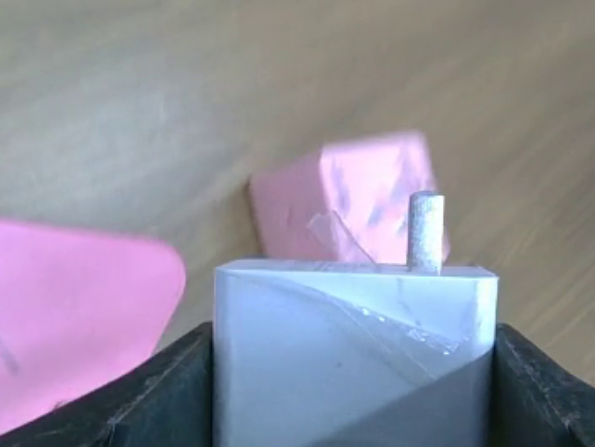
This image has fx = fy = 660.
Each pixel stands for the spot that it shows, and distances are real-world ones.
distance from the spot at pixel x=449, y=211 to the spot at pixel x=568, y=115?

5.5 inches.

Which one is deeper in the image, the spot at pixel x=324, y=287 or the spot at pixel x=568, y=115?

The spot at pixel x=568, y=115.

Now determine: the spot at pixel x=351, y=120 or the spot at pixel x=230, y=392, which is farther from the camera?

The spot at pixel x=351, y=120.

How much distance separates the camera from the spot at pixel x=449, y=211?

14.9 inches.

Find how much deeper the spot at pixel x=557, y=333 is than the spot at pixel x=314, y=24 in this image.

2.8 inches.

